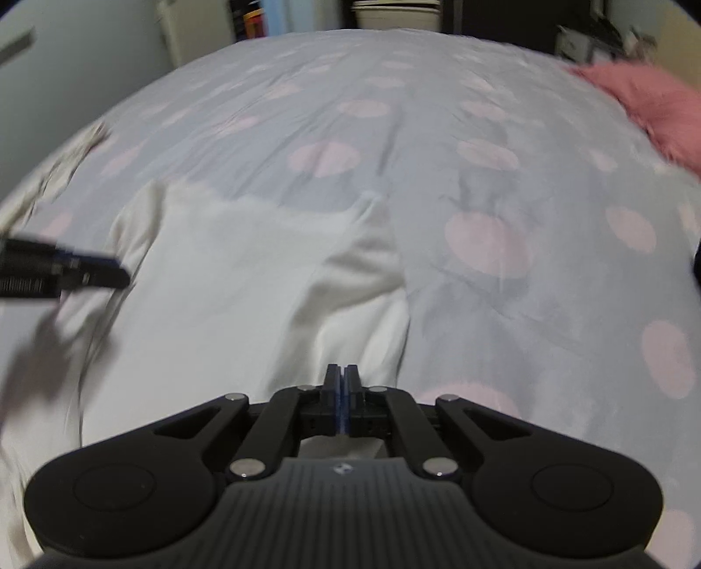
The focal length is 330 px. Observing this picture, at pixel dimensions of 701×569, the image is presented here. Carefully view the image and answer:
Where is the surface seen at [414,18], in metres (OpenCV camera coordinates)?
(0.447, -1.807, 1.545)

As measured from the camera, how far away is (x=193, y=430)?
0.069 m

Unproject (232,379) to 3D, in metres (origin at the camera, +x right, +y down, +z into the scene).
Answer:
(-0.062, 0.047, 0.169)

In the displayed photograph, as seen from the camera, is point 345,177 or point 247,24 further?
point 247,24

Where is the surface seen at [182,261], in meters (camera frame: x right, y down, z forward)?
(-0.124, -0.026, 0.228)

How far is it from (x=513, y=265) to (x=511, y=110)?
1.115 feet

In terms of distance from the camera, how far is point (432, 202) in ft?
0.824

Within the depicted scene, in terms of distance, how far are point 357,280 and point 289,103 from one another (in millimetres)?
354

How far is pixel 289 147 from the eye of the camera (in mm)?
321

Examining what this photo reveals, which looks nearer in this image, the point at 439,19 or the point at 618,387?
the point at 618,387

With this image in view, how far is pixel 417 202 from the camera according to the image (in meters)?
0.251

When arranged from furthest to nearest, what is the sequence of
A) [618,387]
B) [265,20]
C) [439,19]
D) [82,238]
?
[265,20], [439,19], [82,238], [618,387]

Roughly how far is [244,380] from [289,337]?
0.113 feet

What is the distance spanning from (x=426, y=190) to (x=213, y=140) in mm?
276

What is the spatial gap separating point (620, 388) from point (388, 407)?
0.168 m

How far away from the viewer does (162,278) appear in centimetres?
21.9

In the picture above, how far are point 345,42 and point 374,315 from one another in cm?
94.6

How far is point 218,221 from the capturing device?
252 millimetres

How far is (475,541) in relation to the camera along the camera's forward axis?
1.44 inches

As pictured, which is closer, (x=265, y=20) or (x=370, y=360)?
(x=370, y=360)

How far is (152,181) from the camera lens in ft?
1.020

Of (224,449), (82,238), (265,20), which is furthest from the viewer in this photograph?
(265,20)

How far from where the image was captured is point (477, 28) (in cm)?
140.7
